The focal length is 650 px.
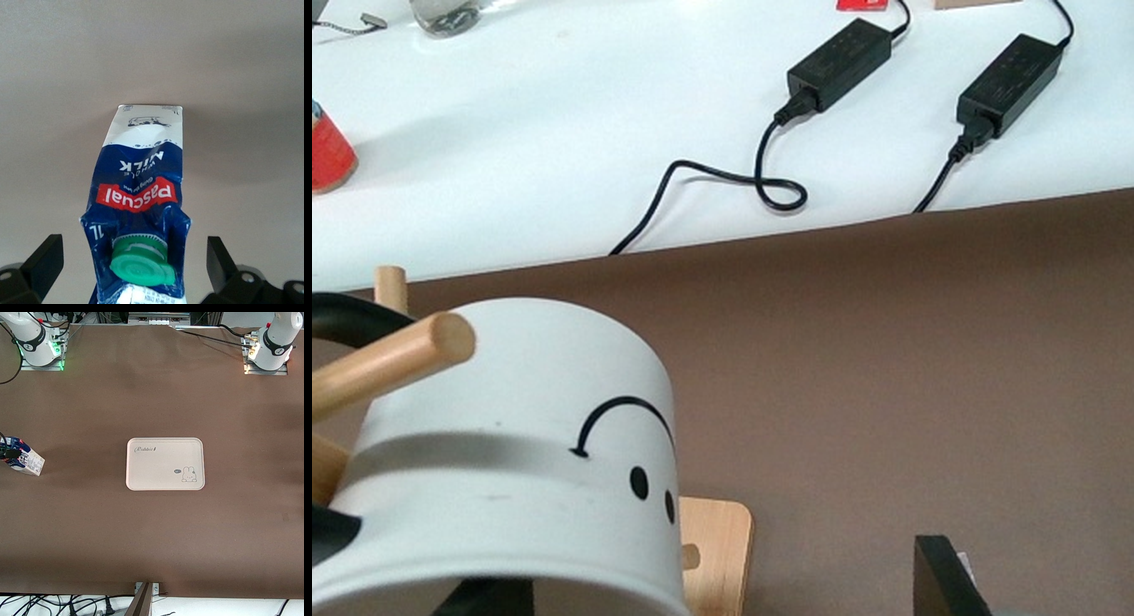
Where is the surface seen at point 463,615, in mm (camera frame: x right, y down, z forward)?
(-47, 56, 122)

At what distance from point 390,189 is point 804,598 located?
0.57 meters

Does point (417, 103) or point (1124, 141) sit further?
point (417, 103)

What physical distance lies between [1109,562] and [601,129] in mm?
571

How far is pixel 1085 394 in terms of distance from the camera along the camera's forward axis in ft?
1.38

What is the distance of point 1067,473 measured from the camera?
15.59 inches

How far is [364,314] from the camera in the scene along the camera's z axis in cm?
16.8

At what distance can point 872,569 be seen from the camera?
1.278ft

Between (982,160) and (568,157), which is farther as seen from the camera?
(568,157)

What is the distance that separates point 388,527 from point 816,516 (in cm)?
31.6

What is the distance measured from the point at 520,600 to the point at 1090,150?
0.57m

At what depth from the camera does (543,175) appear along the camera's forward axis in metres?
0.65

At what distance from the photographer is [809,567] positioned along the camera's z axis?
15.66 inches

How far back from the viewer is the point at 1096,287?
0.46 meters

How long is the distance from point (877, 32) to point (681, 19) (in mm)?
240

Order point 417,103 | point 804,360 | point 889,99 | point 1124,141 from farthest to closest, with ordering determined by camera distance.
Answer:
point 417,103 > point 889,99 > point 1124,141 > point 804,360

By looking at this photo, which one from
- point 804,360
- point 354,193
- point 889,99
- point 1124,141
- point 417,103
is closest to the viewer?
point 804,360

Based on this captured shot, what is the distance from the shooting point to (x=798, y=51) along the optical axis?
0.68 meters

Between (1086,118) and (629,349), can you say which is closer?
(629,349)

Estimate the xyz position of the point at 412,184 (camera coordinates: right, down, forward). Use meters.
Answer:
(-0.313, -0.125, 0.678)

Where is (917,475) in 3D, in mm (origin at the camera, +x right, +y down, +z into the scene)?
(127, 110, 414)

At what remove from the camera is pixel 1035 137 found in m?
0.56

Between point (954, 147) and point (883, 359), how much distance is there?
21.2cm
